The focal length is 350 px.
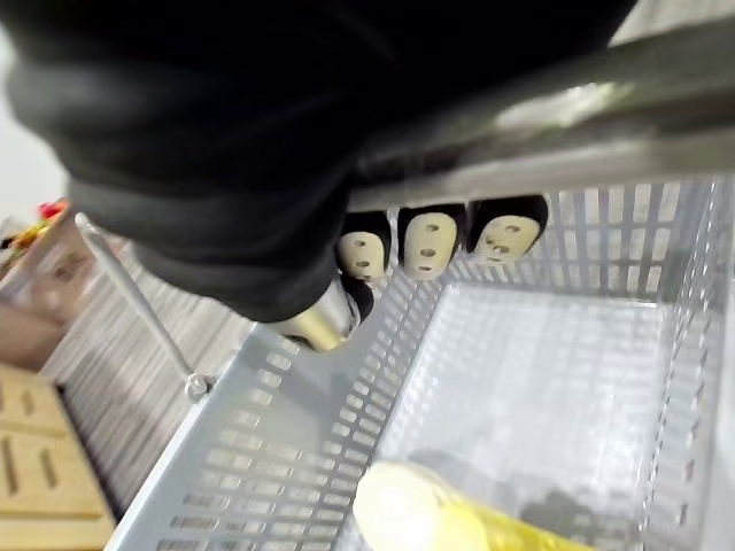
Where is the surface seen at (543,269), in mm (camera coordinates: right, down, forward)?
(158, -16, 296)

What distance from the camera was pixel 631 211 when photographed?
0.713 feet

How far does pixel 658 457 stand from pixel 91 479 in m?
1.167

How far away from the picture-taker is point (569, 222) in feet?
0.811

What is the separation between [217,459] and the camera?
0.187 meters

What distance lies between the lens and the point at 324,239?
0.070 metres

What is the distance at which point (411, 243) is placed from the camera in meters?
0.094

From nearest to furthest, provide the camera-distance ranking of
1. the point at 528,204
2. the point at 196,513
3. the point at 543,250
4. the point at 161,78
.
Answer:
the point at 161,78 → the point at 528,204 → the point at 196,513 → the point at 543,250

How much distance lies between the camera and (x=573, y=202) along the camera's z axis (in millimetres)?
228

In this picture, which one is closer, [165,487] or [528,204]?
[528,204]

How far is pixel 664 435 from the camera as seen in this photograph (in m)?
0.161

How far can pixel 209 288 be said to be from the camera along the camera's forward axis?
0.229ft

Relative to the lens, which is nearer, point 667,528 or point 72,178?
point 72,178

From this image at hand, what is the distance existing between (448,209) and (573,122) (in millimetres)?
37

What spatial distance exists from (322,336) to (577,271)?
10.46 inches

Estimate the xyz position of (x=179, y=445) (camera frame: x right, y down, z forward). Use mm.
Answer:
(-90, 80, 175)

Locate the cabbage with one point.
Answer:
[419,515]

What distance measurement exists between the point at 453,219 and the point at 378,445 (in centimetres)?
27.8
